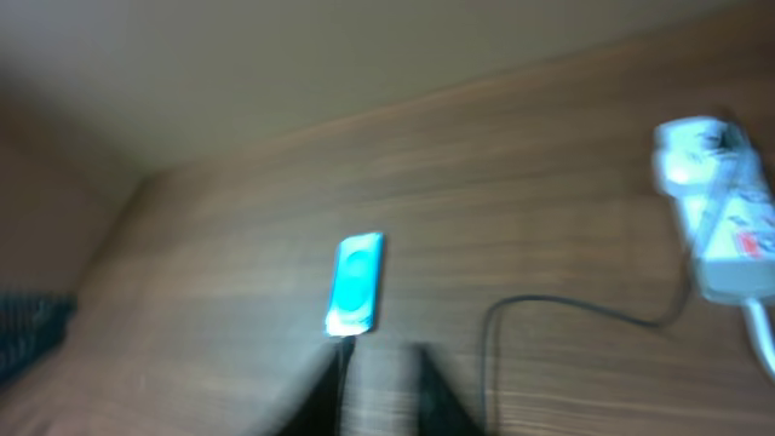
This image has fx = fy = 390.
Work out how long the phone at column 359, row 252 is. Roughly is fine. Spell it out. One hundred forty-five millimetres.
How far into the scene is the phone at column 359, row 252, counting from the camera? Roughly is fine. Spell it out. Five hundred sixty-two millimetres.
